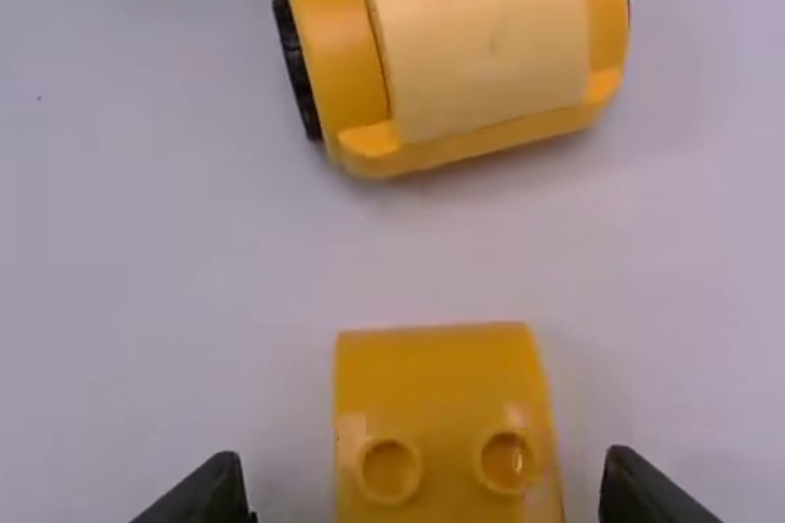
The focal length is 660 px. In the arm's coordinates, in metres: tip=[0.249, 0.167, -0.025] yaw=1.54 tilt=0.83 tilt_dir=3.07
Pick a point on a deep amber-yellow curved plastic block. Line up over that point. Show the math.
Deep amber-yellow curved plastic block: pixel (448, 505)
Spot straight below the gripper: (426, 486)
Offset right in the picture ≈ 0.003 m
Offset up in the picture ≈ -0.002 m
Picture right, in the arm's axes = (cos(yaw), sin(yaw)) = (cos(1.54), sin(1.54)) = (0.031, 1.000)
Picture up, in the arm's axes = (-sin(yaw), cos(yaw)) = (-1.000, 0.031)
Move = offset right * picture right + offset up * picture up = 0.003 * (0.031, 1.000) + (-0.002) * (-1.000, 0.031) = (0.002, 0.003) m
New position = tip + move = (0.249, 0.167) + (0.002, 0.003) = (0.251, 0.170) m
Length of the move = sqrt(0.002^2 + 0.003^2) = 0.004 m
Lined up before the move (within 0.02 m)? 0.004 < 0.02, so yes
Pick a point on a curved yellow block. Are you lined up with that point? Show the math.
Curved yellow block: pixel (448, 388)
Spot straight below the gripper: (426, 486)
Offset right in the picture ≈ 0.003 m
Offset up in the picture ≈ 0.013 m
Picture right, in the arm's axes = (cos(yaw), sin(yaw)) = (cos(1.54), sin(1.54)) = (0.031, 1.000)
Picture up, in the arm's axes = (-sin(yaw), cos(yaw)) = (-1.000, 0.031)
Move = offset right * picture right + offset up * picture up = 0.003 * (0.031, 1.000) + 0.013 * (-1.000, 0.031) = (-0.013, 0.003) m
New position = tip + move = (0.249, 0.167) + (-0.013, 0.003) = (0.236, 0.170) m
Length of the move = sqrt((-0.013)^2 + 0.003^2) = 0.013 m
Lined up (within 0.02 m)? 0.013 < 0.02, so yes
